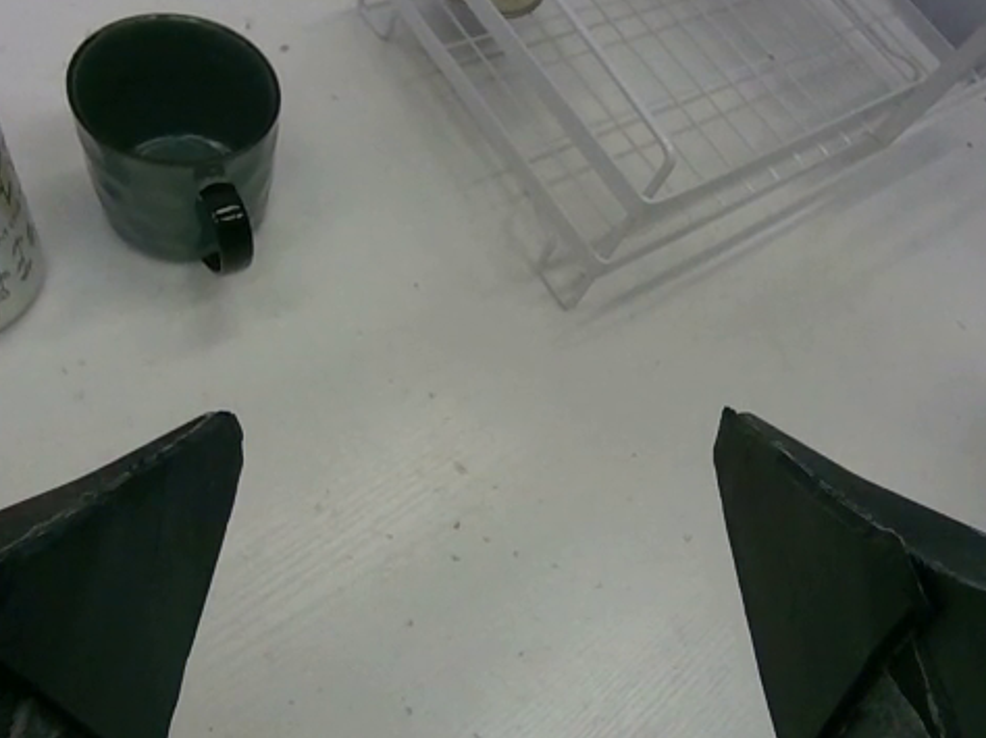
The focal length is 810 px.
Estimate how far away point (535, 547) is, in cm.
40.0
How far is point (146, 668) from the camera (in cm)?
11.0
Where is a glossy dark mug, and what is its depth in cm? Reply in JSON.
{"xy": [171, 136], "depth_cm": 43.4}
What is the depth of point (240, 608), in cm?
34.9
